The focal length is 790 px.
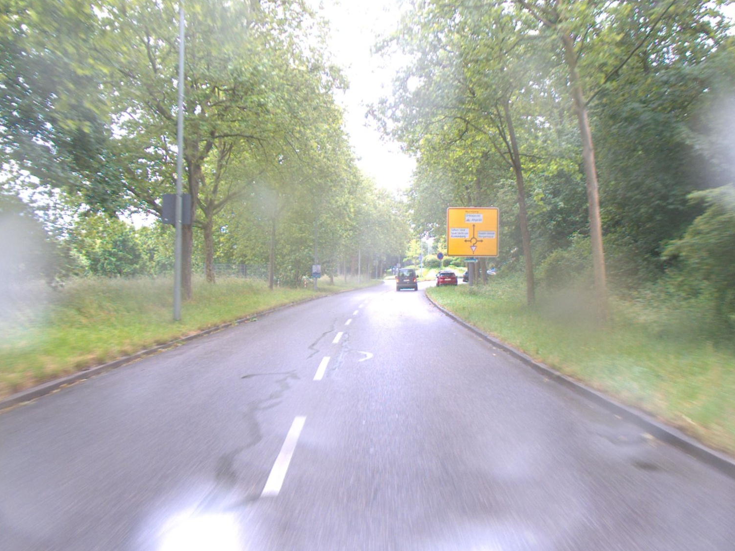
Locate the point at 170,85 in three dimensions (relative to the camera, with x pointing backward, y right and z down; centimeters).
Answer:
(-2680, -659, -604)

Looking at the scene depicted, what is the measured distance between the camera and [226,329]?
22793 mm

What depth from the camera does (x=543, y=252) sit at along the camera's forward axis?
38897 mm

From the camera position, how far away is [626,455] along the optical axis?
708 cm

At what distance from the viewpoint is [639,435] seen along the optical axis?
26.2ft

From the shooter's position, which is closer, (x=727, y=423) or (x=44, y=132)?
(x=727, y=423)

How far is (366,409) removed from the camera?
9.17 meters

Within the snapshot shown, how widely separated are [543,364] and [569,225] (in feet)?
87.2

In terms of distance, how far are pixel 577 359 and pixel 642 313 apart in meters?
6.37

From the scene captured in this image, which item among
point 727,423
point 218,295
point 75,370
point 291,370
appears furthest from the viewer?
point 218,295

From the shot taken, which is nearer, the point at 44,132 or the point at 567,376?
the point at 567,376

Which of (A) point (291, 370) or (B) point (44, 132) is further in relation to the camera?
(B) point (44, 132)

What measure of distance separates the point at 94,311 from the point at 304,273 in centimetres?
3906

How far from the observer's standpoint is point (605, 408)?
959 centimetres

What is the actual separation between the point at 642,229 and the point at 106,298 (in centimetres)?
1672

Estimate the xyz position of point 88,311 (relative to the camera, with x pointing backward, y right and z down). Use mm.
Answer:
(-21691, -7509, 938)

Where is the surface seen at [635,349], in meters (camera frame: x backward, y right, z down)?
(-12.73, 4.35, 1.14)

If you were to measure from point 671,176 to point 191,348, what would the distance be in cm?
1250

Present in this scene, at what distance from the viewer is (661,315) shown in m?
16.0

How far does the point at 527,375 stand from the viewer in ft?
40.6

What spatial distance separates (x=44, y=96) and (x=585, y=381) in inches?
683

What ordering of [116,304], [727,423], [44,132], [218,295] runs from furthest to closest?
[218,295] → [116,304] → [44,132] → [727,423]

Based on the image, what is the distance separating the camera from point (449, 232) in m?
42.5
